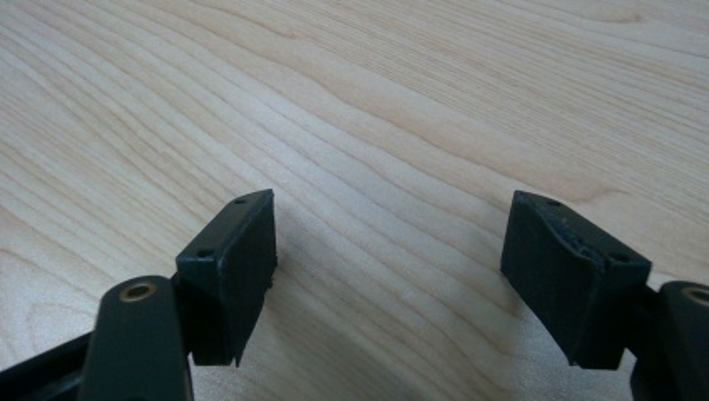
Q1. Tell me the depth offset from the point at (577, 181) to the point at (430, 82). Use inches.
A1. Around 0.9 inches deeper.

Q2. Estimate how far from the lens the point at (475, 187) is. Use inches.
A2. Looks like 4.6 inches.

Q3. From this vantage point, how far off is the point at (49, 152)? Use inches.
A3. 5.0 inches.

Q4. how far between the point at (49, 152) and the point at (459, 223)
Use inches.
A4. It's about 5.6 inches.

